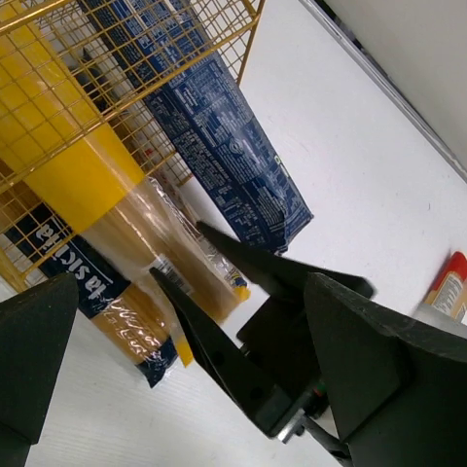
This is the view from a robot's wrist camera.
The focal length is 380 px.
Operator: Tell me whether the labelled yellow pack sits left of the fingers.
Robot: Yes
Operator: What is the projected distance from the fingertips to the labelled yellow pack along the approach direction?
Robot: 14.3 cm
